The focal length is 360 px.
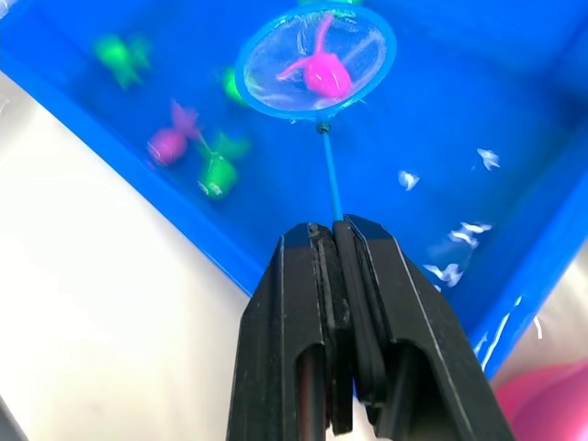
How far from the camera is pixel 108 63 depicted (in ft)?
0.79

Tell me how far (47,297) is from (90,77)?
0.493 feet

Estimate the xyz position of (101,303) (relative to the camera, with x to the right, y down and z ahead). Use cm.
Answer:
(-12.0, 5.4, 22.3)

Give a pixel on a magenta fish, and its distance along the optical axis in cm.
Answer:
(322,74), 16.8 cm

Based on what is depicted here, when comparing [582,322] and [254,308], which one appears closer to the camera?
[254,308]

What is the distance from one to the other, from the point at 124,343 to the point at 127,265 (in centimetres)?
4.7

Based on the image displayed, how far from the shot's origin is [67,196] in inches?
10.09

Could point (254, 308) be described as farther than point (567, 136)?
No

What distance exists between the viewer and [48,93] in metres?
0.19

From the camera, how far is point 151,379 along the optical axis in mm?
201

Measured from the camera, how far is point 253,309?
0.208 feet

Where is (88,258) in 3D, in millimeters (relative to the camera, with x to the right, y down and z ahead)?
(-136, 27, 236)

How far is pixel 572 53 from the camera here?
0.17 metres

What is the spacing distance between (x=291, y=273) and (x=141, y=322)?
182mm

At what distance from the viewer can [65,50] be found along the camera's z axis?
0.742 feet

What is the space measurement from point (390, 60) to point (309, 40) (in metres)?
0.04

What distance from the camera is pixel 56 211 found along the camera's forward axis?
0.833 feet
